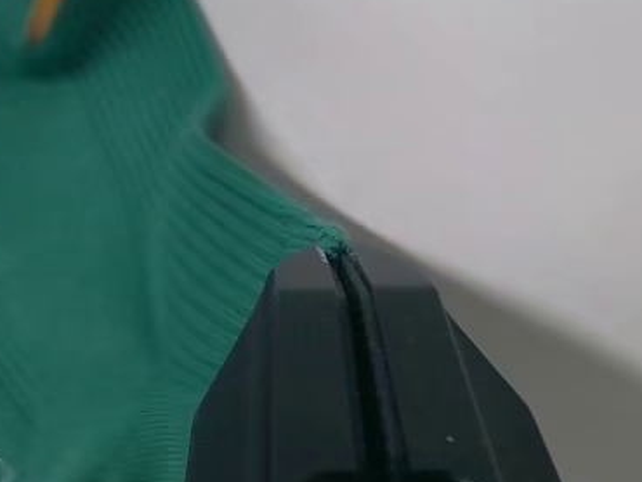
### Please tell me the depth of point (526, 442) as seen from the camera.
Point (526, 442) lies at roughly 0.065 meters from the camera.

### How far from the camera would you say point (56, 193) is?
In camera coordinates, point (56, 193) has a depth of 0.172 meters.

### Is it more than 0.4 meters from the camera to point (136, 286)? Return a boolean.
False

